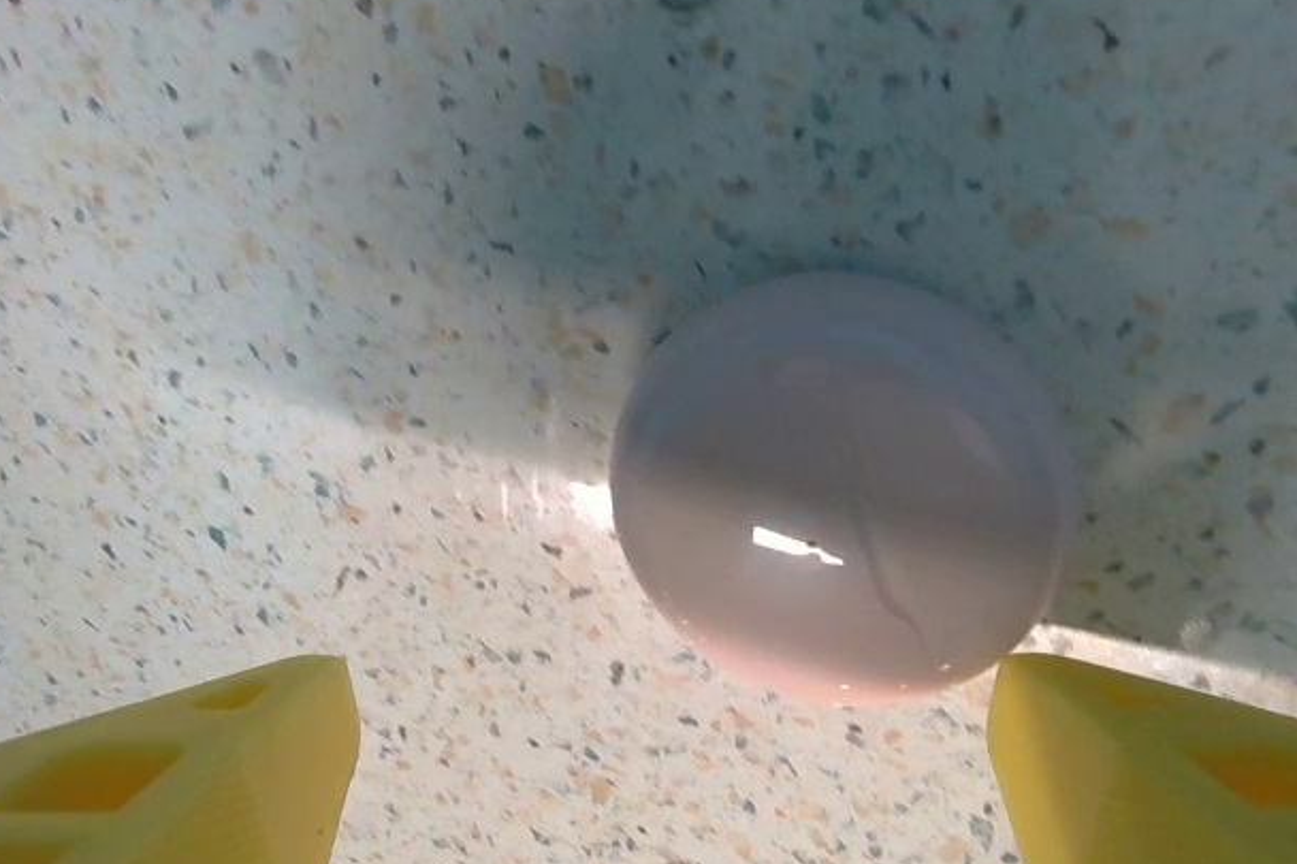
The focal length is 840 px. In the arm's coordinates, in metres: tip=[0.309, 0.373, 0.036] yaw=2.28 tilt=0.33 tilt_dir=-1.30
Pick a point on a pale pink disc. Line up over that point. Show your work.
Pale pink disc: at (835, 485)
Going straight down, the gripper lands at: (689, 655)
Gap right in the image ≈ 0.016 m
Gap up in the image ≈ 0.025 m
Image right, in the arm's axes = (cos(yaw), sin(yaw)) = (cos(2.28), sin(2.28)) = (-0.651, 0.759)
Image up, in the arm's axes = (-sin(yaw), cos(yaw)) = (-0.759, -0.651)
Move = gap right * image right + gap up * image up = 0.016 * (-0.651, 0.759) + 0.025 * (-0.759, -0.651) = (-0.029, -0.004) m
Target = tip + move = (0.309, 0.373) + (-0.029, -0.004) = (0.280, 0.369) m
Length of the move = sqrt((-0.029)^2 + (-0.004)^2) = 0.029 m
Lined up before moving (within 0.02 m)? 0.029 >= 0.02, so no
